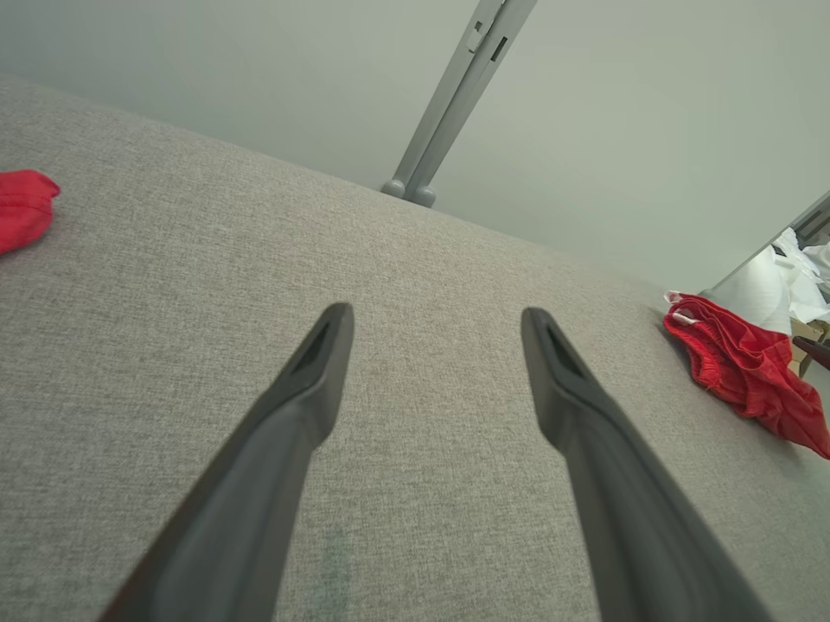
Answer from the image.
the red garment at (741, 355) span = 0.160 m.
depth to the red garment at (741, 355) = 0.370 m.
